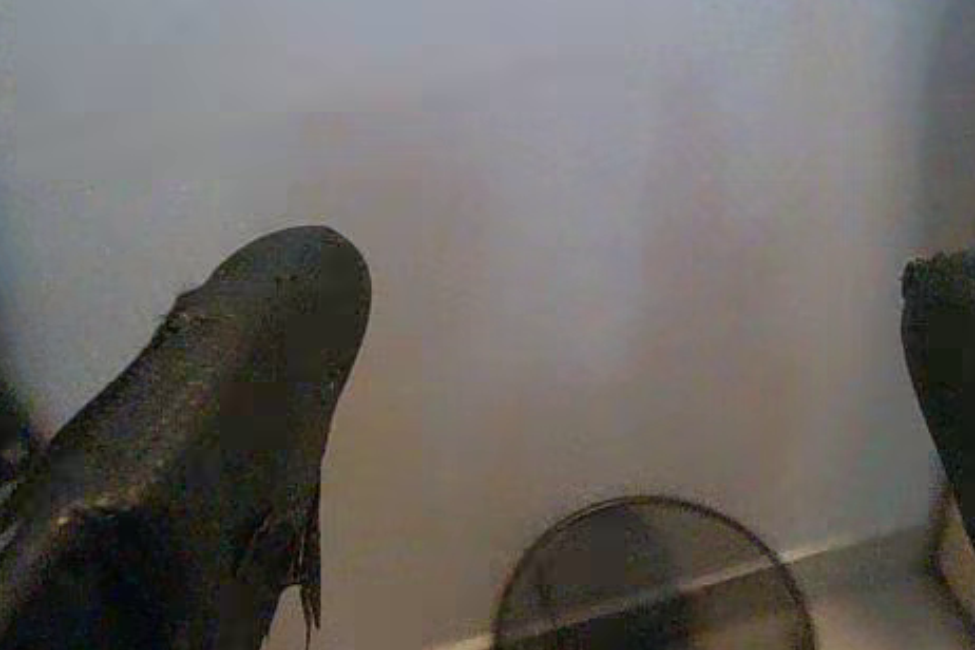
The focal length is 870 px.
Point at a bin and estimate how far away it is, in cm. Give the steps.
Pixel: (657, 636)
Opposite edges: (496, 606), (807, 606)
Size in pixels = 807 - 496 = 311 px
Actual size ≈ 28.3 cm
Depth = focal length · actual size / size in pixels = 870 · 28.3 / 311 = 79.2 cm
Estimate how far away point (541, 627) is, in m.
0.829
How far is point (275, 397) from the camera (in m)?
0.075
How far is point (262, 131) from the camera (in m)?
0.544
